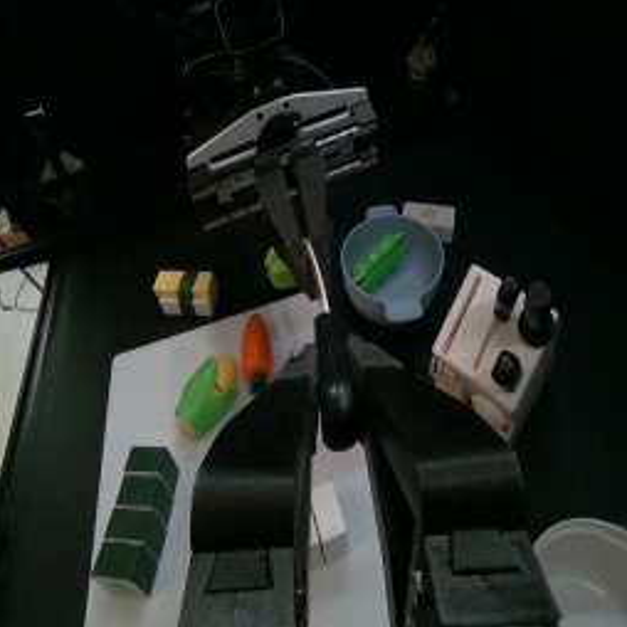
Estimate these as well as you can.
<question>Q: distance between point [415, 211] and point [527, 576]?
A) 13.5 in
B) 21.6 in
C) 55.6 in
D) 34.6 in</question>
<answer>B</answer>
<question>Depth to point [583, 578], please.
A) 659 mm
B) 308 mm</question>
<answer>B</answer>
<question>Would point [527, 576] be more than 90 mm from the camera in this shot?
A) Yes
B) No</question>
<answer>B</answer>
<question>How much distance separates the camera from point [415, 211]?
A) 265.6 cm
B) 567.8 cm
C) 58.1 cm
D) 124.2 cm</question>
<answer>C</answer>
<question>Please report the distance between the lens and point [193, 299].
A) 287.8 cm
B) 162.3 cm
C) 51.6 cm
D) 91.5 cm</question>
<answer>C</answer>
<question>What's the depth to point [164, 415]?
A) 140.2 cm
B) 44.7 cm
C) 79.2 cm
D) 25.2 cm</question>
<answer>B</answer>
